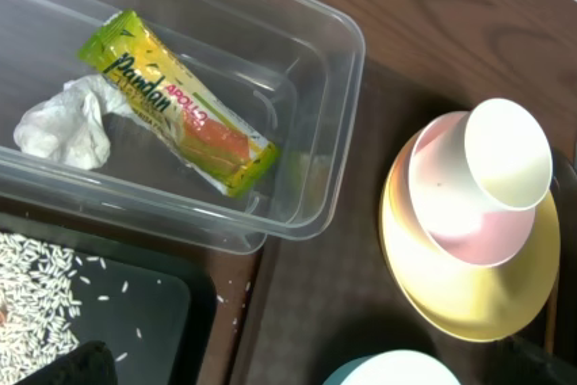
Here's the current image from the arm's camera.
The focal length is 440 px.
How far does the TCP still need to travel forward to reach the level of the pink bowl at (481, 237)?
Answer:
24.0 cm.
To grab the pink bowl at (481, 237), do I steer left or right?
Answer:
Right.
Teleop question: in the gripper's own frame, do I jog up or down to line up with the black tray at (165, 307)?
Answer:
Down.
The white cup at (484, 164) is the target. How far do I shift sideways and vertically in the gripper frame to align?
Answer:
Right by 12.5 cm, then down by 3.3 cm.
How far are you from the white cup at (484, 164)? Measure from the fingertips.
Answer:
24.6 cm.
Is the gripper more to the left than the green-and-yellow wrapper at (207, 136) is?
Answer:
Nope.
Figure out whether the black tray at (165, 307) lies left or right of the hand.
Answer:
Left.
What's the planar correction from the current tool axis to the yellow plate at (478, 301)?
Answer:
Right by 15.2 cm, then down by 16.4 cm.
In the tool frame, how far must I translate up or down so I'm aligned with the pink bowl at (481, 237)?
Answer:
Down by 10.8 cm.
